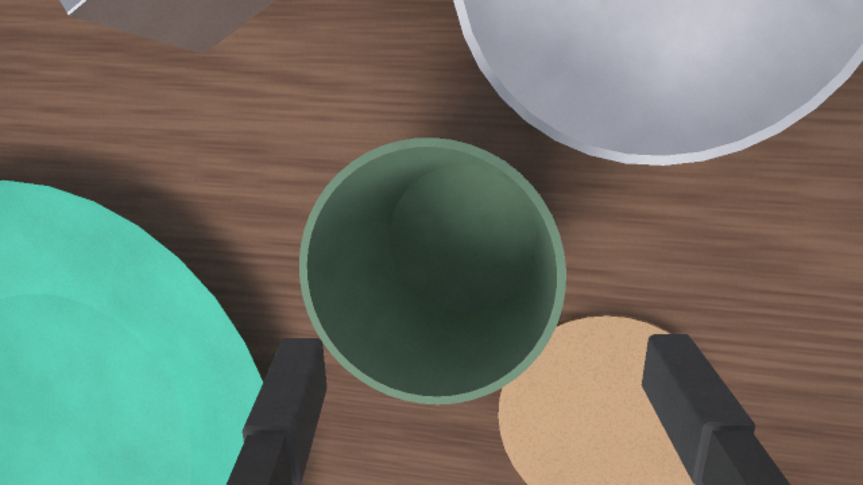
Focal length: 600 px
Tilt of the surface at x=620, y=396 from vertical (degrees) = 90
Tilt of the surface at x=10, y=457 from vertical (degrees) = 90
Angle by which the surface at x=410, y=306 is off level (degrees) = 83
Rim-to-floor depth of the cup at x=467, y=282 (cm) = 6.9
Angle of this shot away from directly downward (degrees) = 14
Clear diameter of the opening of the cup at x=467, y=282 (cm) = 7.0
